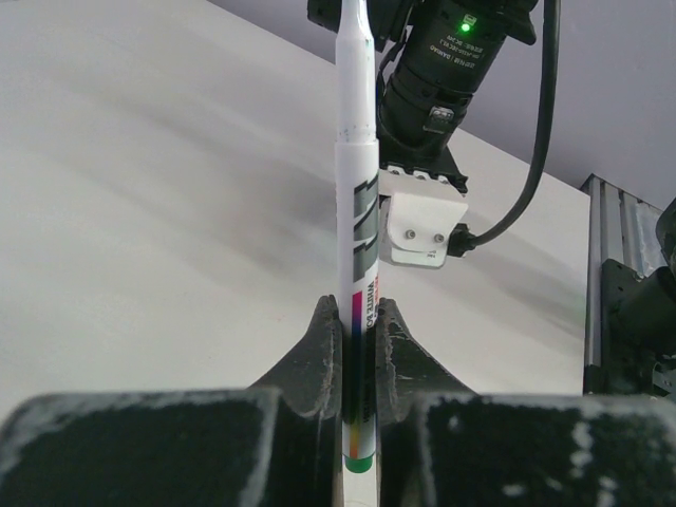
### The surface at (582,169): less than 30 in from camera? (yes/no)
Yes.

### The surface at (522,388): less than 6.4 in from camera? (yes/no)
No.

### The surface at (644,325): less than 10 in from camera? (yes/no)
No.

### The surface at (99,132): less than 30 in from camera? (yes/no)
Yes.

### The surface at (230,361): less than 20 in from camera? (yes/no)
Yes.

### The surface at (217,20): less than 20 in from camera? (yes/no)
No.

